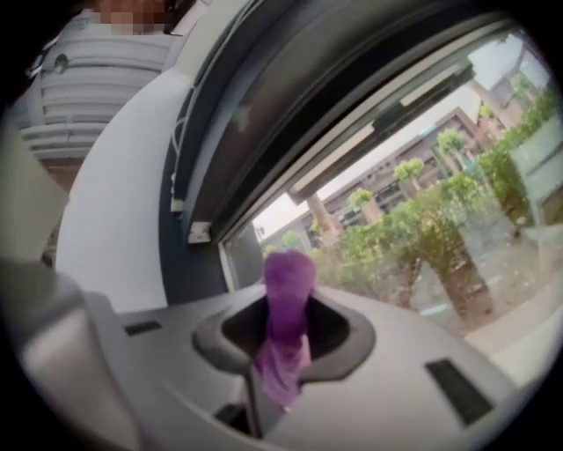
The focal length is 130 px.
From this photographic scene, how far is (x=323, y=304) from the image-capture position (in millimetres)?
71

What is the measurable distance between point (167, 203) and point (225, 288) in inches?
7.98

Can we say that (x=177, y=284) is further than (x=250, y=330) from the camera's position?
Yes

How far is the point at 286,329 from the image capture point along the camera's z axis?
3.08 inches

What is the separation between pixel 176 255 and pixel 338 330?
0.259m

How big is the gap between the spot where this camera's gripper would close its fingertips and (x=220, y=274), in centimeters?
18.4

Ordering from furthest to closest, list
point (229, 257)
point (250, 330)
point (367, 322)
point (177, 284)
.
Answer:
point (229, 257)
point (177, 284)
point (250, 330)
point (367, 322)

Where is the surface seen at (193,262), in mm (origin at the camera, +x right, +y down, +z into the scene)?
(-167, 74, 212)

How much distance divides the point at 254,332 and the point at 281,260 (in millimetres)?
54

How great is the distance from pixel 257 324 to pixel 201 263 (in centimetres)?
20.0

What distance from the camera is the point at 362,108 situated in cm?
7.2

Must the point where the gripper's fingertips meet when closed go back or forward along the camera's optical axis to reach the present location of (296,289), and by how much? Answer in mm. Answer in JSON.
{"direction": "back", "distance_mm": 23}

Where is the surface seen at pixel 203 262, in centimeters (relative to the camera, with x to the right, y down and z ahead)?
(-15.4, 7.5, 22.6)

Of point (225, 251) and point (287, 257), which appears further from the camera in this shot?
point (225, 251)

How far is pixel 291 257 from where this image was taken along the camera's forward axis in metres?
0.091

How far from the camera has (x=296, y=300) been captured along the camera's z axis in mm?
82

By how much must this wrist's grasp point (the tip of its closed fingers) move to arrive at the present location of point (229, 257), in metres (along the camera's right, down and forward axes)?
(-0.109, 0.021, 0.156)

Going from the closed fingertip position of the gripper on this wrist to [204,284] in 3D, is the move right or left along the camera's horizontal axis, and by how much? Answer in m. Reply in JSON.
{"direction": "left", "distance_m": 0.139}

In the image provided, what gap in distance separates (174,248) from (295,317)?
234mm

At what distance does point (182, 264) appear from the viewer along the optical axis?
0.196 m

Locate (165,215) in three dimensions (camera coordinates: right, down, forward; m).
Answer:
(-0.224, -0.014, 0.202)

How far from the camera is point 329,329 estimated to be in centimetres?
6.4

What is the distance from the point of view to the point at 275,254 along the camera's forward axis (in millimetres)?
94

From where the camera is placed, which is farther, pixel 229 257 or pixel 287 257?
pixel 229 257

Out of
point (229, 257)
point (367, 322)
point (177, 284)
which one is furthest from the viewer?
point (229, 257)

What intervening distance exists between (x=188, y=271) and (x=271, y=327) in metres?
0.199

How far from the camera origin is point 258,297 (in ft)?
0.269
